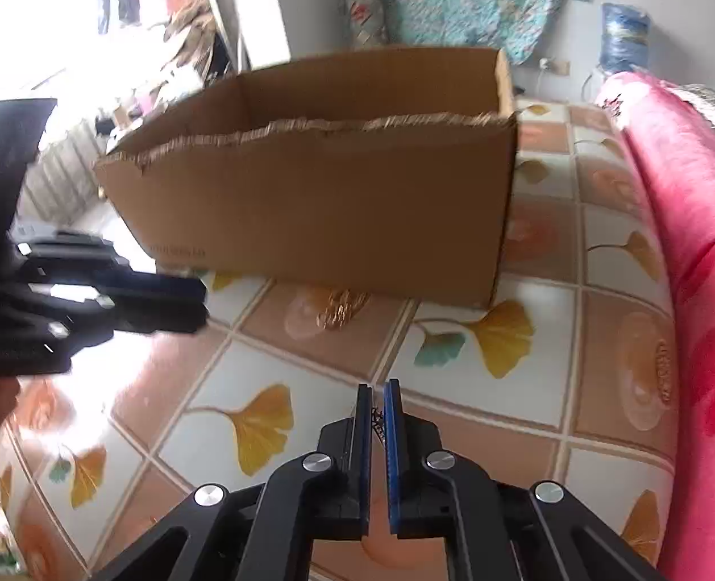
depth at the box @ x=322, y=201	177 mm
depth at the tiled cloth @ x=493, y=417	154 mm
depth at the point at x=226, y=410	183 mm
depth at the point at x=163, y=238	255 mm
depth at the point at x=176, y=177	194 mm
depth at the point at x=115, y=113	1240 mm
the point at x=142, y=87 distance from lens	1876 mm
